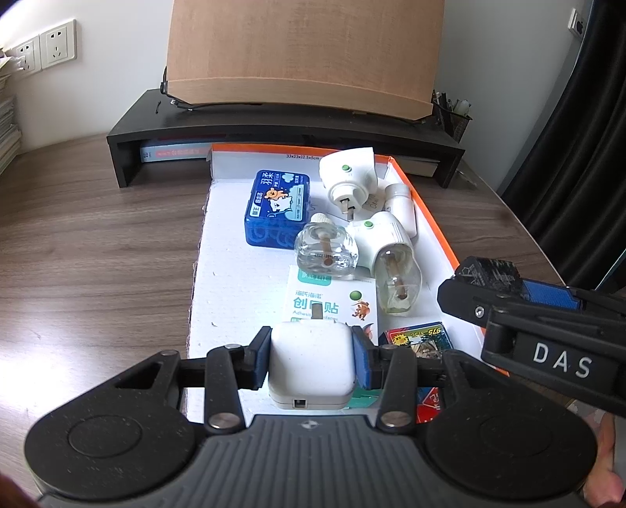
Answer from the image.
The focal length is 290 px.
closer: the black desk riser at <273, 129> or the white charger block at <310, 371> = white charger block
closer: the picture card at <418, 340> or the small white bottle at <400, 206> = picture card
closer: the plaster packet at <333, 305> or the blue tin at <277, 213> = plaster packet
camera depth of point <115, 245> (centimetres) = 24.7
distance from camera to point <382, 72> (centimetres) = 33.9
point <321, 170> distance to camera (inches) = 11.2
